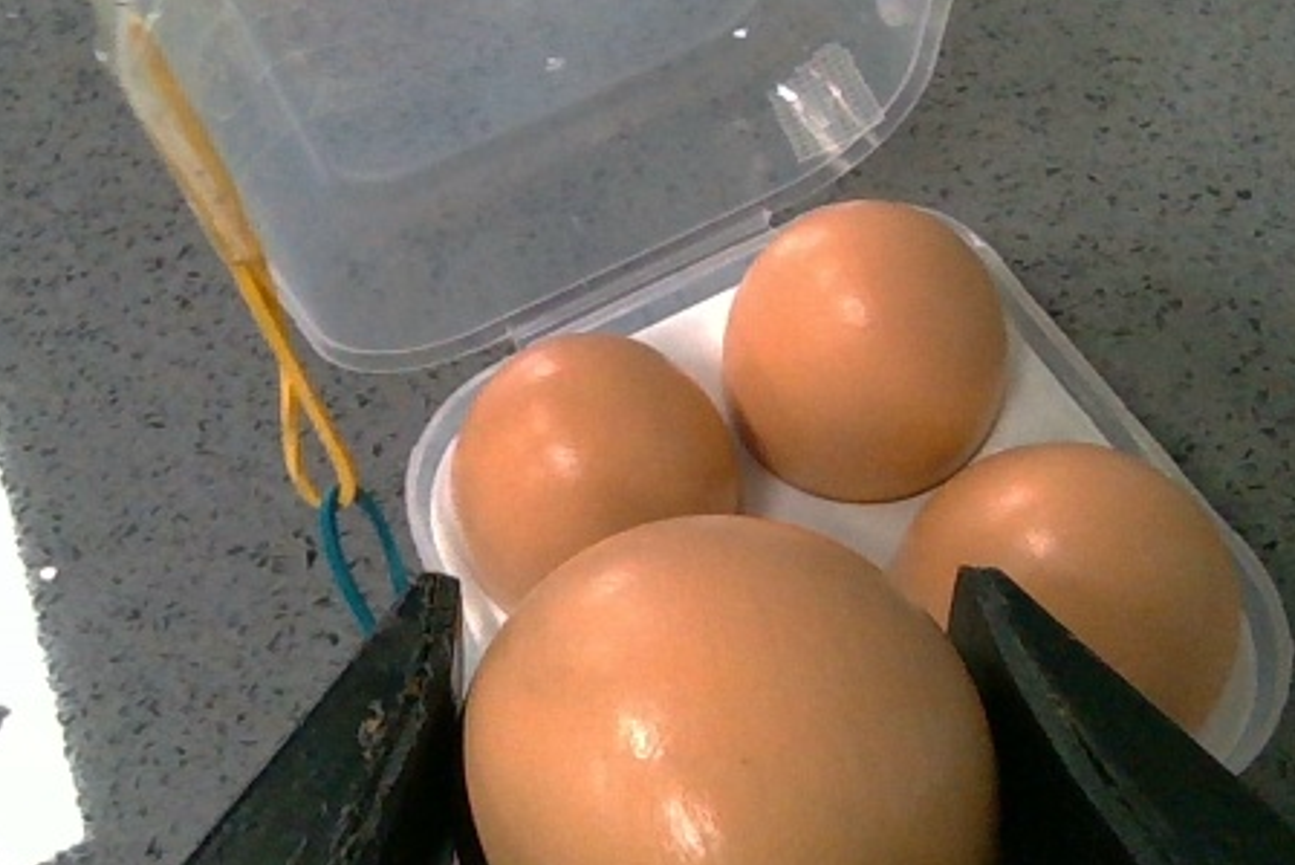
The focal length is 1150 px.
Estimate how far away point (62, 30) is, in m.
0.308
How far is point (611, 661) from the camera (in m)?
0.080
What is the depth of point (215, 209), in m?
0.127
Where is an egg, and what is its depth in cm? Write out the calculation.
Position in the image: (729, 756)
Opposite edges: (466, 775), (992, 775)
Size in the image = 992 - 466 = 526 px
Real size ~ 3.7 cm
Depth = focal length * real size / size in the image = 1150 * 3.7 / 526 = 8.1 cm
